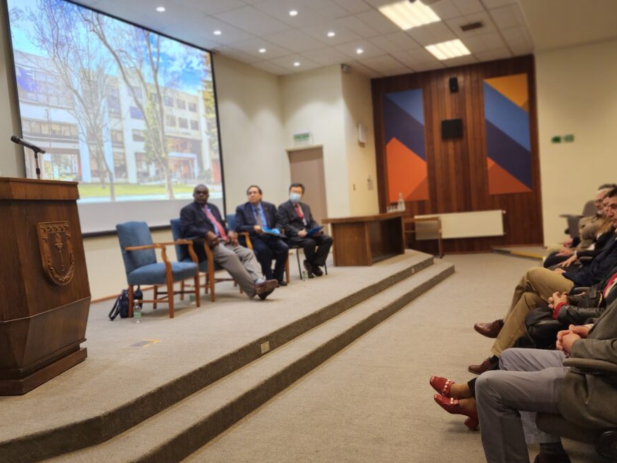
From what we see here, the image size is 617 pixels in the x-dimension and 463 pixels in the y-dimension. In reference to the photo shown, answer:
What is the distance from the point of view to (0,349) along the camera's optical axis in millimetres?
2441

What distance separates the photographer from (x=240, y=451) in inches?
91.9

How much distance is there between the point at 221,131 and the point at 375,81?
4.05 m

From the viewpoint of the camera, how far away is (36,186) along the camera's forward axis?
2.65 m

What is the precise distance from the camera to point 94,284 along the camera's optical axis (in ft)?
18.6

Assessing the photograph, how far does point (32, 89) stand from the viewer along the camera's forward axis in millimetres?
4999

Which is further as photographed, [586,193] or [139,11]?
[586,193]

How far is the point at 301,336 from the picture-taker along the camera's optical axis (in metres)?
3.87

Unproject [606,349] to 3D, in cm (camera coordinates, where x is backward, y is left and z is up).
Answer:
(-157, -88, -35)

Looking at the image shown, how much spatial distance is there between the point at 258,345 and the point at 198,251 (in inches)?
70.8

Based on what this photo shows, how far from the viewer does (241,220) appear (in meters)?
5.77

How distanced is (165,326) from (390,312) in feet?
7.21

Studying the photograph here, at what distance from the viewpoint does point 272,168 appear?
9358 millimetres

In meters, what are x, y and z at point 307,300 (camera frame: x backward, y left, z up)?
(-4.66, 0.01, -0.62)

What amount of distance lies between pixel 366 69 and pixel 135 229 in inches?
262

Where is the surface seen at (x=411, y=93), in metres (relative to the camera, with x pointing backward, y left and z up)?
(-10.40, -2.03, 2.73)

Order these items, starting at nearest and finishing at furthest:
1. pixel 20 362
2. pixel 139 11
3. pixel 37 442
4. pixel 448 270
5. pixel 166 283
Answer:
1. pixel 37 442
2. pixel 20 362
3. pixel 166 283
4. pixel 139 11
5. pixel 448 270

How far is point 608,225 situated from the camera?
377 cm

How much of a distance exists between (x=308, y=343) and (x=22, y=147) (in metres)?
3.44

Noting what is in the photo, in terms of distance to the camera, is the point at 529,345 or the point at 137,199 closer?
the point at 529,345

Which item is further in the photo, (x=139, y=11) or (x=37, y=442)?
(x=139, y=11)

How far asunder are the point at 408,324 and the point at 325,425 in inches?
88.5

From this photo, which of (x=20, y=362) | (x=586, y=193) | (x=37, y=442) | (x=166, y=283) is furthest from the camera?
(x=586, y=193)
